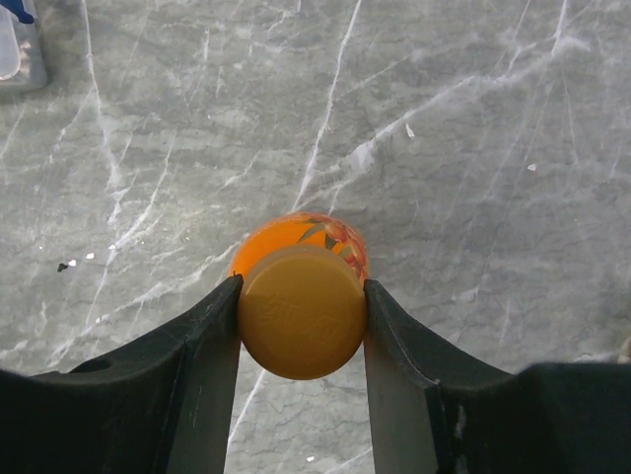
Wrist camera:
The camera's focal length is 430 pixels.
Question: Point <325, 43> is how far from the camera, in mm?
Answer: about 243 mm

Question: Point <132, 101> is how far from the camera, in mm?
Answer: about 240 mm

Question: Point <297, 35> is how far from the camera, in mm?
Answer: about 242 mm

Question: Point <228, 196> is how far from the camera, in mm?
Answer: about 246 mm

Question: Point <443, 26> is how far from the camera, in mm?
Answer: about 246 mm

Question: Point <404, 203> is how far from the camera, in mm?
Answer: about 250 mm

